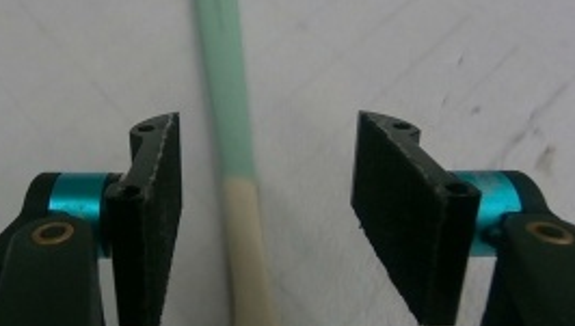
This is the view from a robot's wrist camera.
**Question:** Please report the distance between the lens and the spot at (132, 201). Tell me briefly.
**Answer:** About 7 centimeters.

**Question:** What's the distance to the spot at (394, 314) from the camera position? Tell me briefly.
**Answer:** Maybe 13 centimeters.

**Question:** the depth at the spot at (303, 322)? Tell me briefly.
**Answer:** Approximately 13 centimeters.

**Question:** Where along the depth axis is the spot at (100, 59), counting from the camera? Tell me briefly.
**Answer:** 16 centimeters from the camera.

